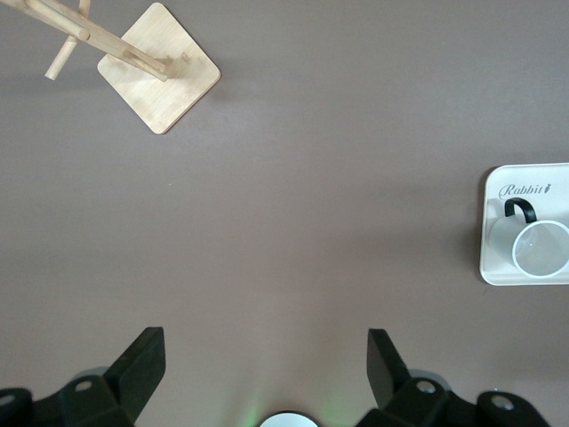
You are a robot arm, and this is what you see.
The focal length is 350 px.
Q: So how far away from us is the tray seen at x=494, y=267 in this picture (inches)?
A: 25 in
Q: So how far away from us is the surface at x=306, y=363 in this picture (inches)?
A: 27 in
Q: Estimate how far from the lens the surface at x=261, y=302 is. In inches, please.
A: 27 in
Q: Which one is closer up, the surface at x=100, y=32 or the surface at x=247, y=77?
A: the surface at x=100, y=32
